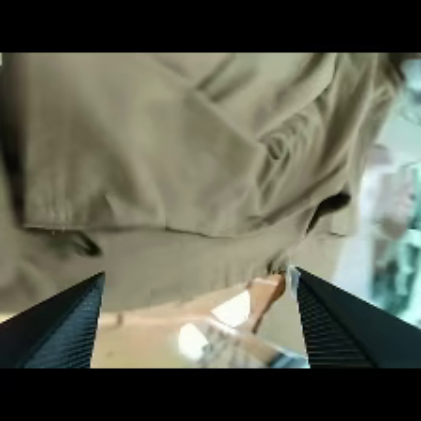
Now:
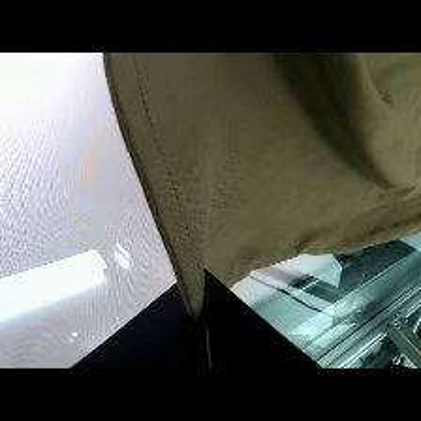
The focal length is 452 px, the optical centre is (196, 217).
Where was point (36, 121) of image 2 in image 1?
out of view
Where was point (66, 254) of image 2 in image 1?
out of view
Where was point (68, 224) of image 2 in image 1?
out of view
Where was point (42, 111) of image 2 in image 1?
out of view
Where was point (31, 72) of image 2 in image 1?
out of view
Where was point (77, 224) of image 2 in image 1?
out of view
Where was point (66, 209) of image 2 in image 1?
out of view
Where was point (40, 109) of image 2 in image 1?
out of view
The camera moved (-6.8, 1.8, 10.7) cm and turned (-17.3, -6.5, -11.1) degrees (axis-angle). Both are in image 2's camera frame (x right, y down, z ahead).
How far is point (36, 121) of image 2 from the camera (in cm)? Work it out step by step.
In image 1: out of view, so can't triangulate
Depth by eye ~ 16.2 cm
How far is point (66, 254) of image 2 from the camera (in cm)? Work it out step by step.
In image 1: out of view, so can't triangulate
Depth by eye ~ 20.3 cm
